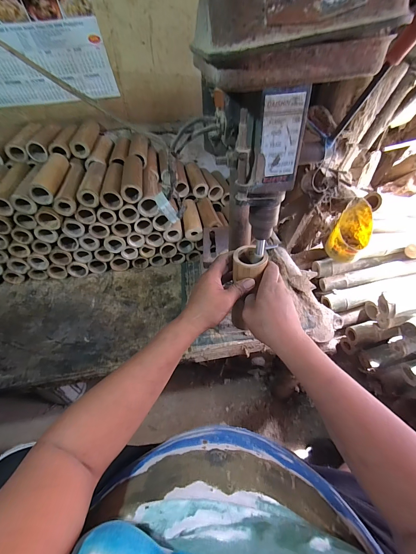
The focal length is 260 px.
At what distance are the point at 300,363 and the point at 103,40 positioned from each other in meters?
0.880

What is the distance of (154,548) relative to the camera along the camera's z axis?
23.5 cm

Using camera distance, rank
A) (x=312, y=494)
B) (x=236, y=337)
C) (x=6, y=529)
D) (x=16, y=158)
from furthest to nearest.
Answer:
1. (x=16, y=158)
2. (x=236, y=337)
3. (x=312, y=494)
4. (x=6, y=529)

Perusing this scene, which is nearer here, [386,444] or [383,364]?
[386,444]

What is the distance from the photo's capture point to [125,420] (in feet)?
1.108

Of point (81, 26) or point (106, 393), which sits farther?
point (81, 26)

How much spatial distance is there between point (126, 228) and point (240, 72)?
59.5cm

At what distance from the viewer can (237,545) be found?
25.2 centimetres

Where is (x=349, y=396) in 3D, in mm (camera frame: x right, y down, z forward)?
(173, 145, 318)

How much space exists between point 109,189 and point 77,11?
416 millimetres

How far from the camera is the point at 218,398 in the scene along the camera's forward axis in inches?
41.30

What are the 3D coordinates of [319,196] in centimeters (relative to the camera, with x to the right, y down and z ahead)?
(27.8, -20.2, 65.0)

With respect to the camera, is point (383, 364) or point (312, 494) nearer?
point (312, 494)

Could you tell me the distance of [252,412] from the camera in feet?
3.313

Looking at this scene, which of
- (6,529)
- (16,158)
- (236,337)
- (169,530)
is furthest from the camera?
(16,158)

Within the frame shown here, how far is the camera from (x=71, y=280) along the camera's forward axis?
0.797 metres

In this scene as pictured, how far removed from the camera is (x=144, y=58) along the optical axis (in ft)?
2.345

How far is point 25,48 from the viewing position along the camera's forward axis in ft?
2.176

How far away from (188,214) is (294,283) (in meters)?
0.372

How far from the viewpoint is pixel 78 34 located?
65.4 cm

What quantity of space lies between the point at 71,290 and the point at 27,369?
0.798 feet

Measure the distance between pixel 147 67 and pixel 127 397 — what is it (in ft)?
2.784

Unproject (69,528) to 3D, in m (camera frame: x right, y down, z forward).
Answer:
(-0.134, 0.242, 0.251)
